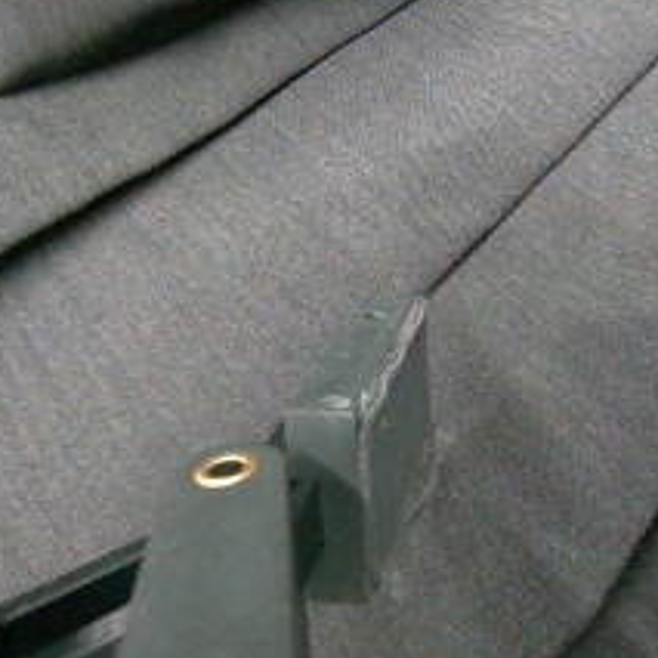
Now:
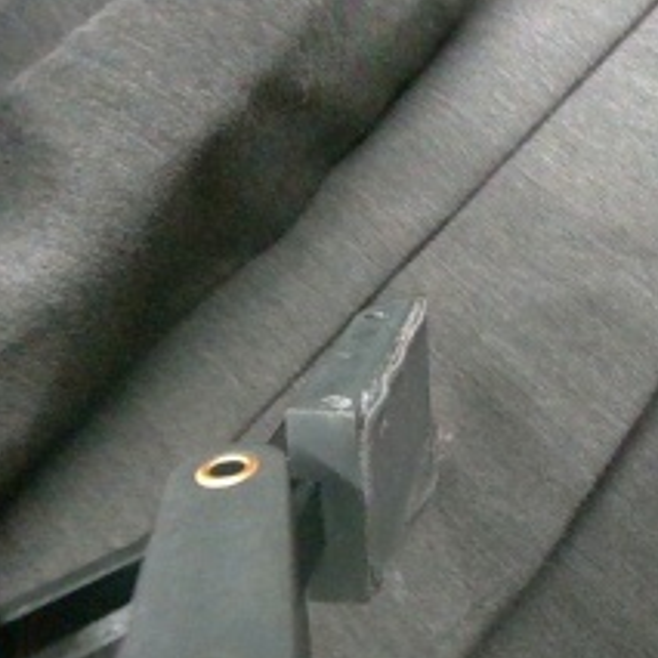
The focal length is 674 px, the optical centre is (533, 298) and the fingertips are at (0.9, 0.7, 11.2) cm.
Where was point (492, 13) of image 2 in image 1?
[539, 10]
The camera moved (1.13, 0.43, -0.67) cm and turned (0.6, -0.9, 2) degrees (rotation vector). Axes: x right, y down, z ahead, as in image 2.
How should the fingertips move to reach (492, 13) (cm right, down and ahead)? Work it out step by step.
In image 1: (539, 10)
Lens distortion: small
With the camera's turn undone = (539, 10) rotated by (-0.6, 0.9, -2) degrees = (540, 18)
Disparity in x = 540 - 492 = 48 px
Pixels from centre = 540 - 533 = 7 px
Depth = (focal length × move right - pixels from centre × move ahead) / disparity = (674 × 1.13 - 7 × (-0.67)) / 48 = (761.62 - (-4.69)) / 48 = 766.31 / 48 = 16.0 cm
Right of the camera = (x - centre x) × depth / focal length = (492 - 533) × 16.0 / 674 = -1.0 cm
Down from the camera = (y - centre y) × depth / focal length = (13 - 298) × 16.0 / 674 = -6.8 cm
Offset = (right, down, depth) - fingertips = (-1.0, -6.8, 16.0) - (0.9, 0.7, 11.2) = (-1.9, -7.5, 4.8) cm
Between the fingers? no
